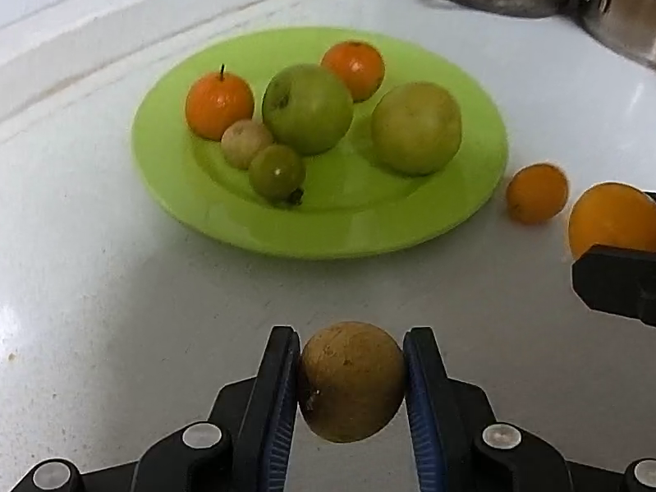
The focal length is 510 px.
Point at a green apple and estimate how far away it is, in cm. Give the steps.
Location: (308, 102)
Endpoints: (267, 86), (347, 129)
Span in pixels = √((347 - 267)² + (129 - 86)²) = 91 px
Real span ≈ 4.9 cm
Depth = focal length · real span / span in pixels = 510 · 4.9 / 91 = 27.5 cm
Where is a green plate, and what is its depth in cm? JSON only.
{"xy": [358, 209], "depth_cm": 25.2}
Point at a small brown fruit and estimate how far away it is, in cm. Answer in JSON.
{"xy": [354, 369], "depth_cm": 10.3}
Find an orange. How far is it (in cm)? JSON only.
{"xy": [613, 213], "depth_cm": 13.0}
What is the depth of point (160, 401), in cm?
18.4
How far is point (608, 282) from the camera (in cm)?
12.1
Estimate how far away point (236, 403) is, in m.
0.092
